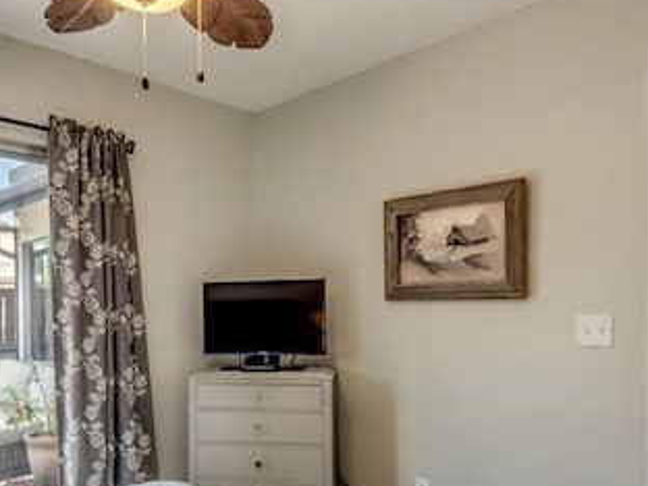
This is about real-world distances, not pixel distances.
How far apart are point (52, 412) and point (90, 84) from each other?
5.46 feet

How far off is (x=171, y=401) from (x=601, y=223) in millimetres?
2231

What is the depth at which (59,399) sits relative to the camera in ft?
7.85

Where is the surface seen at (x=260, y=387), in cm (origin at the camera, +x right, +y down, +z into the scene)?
(-34, 75, 275)

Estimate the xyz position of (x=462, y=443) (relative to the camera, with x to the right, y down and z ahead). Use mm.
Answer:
(625, 948, 2583)

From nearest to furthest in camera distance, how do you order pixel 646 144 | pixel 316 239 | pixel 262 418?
1. pixel 646 144
2. pixel 262 418
3. pixel 316 239

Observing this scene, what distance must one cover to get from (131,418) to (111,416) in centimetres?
11

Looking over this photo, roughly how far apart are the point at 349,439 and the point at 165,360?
1.12 meters

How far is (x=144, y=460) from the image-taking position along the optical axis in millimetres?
2588

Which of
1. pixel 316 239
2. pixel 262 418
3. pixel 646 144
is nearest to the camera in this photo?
pixel 646 144

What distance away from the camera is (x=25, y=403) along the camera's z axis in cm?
248

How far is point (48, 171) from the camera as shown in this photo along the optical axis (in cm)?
249

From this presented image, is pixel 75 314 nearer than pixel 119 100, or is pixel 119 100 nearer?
pixel 75 314

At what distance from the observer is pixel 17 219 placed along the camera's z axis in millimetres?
2565

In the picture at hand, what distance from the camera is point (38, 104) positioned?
100 inches

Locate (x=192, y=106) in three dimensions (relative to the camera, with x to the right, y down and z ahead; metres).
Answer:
(-0.80, -0.78, 3.28)

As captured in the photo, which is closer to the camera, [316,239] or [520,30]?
[520,30]

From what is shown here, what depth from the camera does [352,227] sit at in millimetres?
3089

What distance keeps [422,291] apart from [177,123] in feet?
5.47

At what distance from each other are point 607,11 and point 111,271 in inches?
92.9

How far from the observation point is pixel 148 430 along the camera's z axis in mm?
2635

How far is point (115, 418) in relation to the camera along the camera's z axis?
2.55 meters

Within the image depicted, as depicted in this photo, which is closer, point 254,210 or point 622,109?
point 622,109
